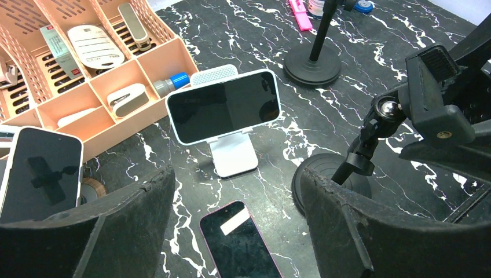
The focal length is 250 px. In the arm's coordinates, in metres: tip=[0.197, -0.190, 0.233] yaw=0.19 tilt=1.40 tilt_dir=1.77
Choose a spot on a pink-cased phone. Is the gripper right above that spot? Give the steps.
Pink-cased phone: pixel (237, 201)
Going straight down, the gripper lands at: (245, 235)
Error right in the image ≈ -0.010 m
Error up in the image ≈ 0.048 m
Image right, in the arm's axes = (cos(yaw), sin(yaw)) = (cos(0.19), sin(0.19)) = (0.982, 0.189)
Image up, in the arm's axes = (-sin(yaw), cos(yaw)) = (-0.189, 0.982)
Move = error right × image right + error up × image up = -0.010 × (0.982, 0.189) + 0.048 × (-0.189, 0.982) = (-0.019, 0.045) m
Target = tip + move = (0.197, -0.190) + (-0.019, 0.045) = (0.178, -0.145) m
Distance to move = √((-0.019)² + 0.045²) = 0.049 m
Lined up (within 0.02 m)? 0.049 ≥ 0.02, so no
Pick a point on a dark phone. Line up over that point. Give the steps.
Dark phone: pixel (41, 193)
Going straight down, the gripper lands at: (245, 235)
Error right in the image ≈ -0.234 m
Error up in the image ≈ 0.032 m
Image right, in the arm's axes = (cos(yaw), sin(yaw)) = (cos(0.19), sin(0.19)) = (0.982, 0.189)
Image up, in the arm's axes = (-sin(yaw), cos(yaw)) = (-0.189, 0.982)
Move = error right × image right + error up × image up = -0.234 × (0.982, 0.189) + 0.032 × (-0.189, 0.982) = (-0.236, -0.013) m
Target = tip + move = (0.197, -0.190) + (-0.236, -0.013) = (-0.039, -0.203) m
Distance to move = √((-0.236)² + (-0.013)²) = 0.236 m
Already lined up (within 0.02 m)? 0.236 ≥ 0.02, so no
